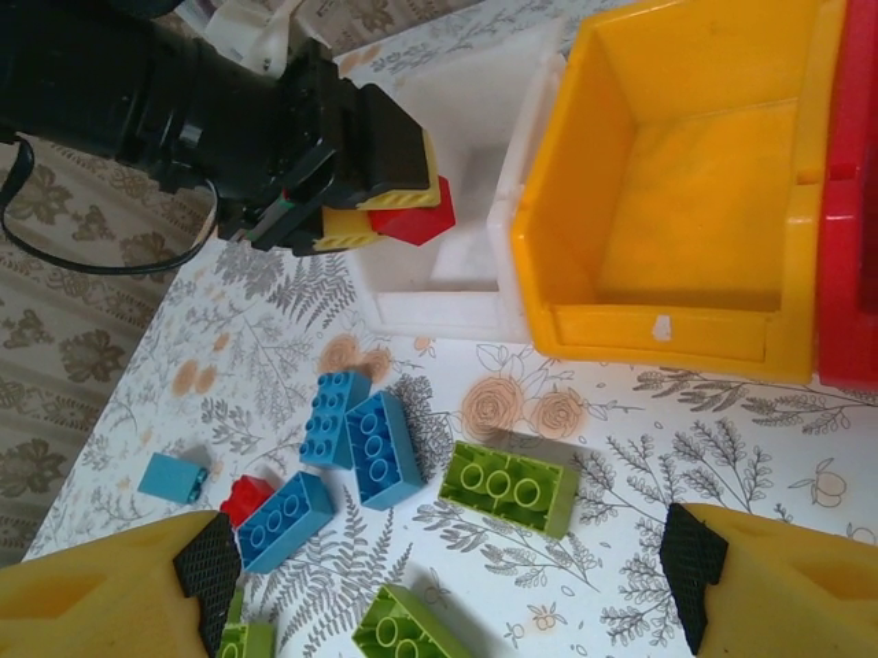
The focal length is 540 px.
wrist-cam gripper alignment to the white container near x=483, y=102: 2.9 cm to the right / 5.8 cm up
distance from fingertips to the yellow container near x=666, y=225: 25.1 cm
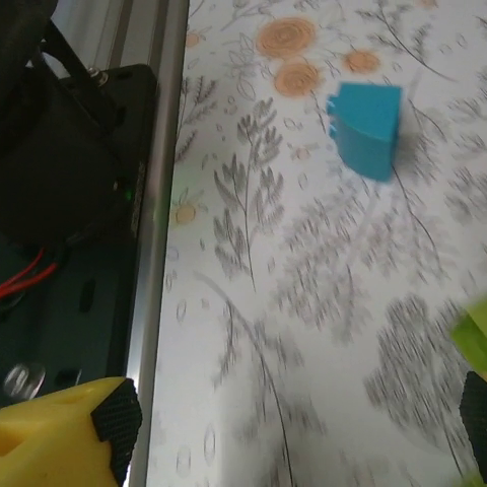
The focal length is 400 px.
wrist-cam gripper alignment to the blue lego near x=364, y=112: 3.0 cm to the right / 5.1 cm up
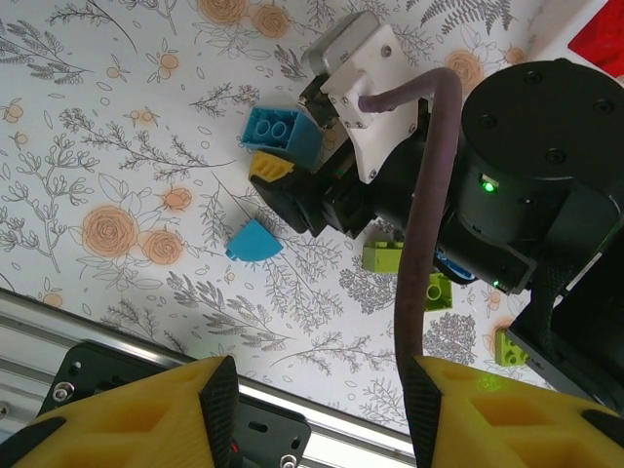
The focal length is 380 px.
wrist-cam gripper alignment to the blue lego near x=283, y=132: 2.7 cm to the left / 1.5 cm up
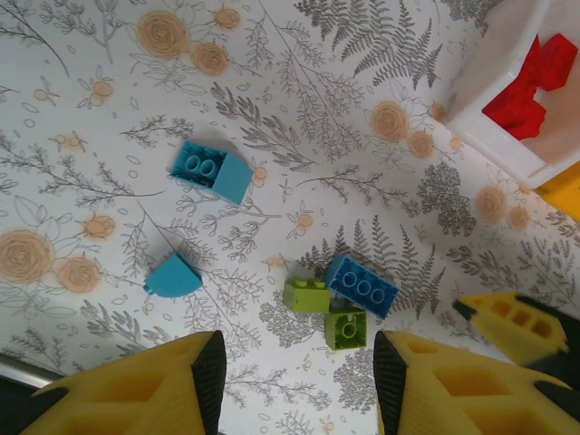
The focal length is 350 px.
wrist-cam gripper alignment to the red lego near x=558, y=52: 27.7 cm to the right / 6.8 cm up
